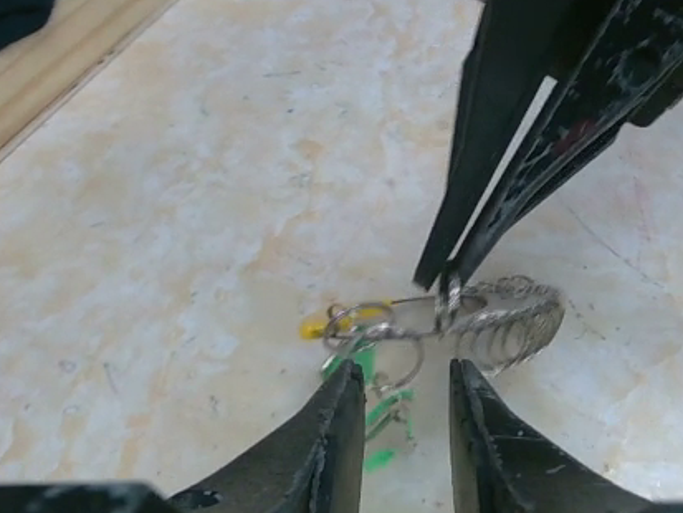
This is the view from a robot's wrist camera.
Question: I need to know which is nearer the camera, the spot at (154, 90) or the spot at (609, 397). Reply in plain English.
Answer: I'd say the spot at (609, 397).

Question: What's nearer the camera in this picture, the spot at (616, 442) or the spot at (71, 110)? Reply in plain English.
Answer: The spot at (616, 442) sits closer.

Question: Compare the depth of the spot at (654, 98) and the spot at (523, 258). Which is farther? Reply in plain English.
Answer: It's the spot at (523, 258).

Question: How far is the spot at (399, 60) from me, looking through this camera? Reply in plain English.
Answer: Somewhere near 42.5 centimetres.

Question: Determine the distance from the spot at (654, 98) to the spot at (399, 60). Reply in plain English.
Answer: Around 26.6 centimetres, point to point.

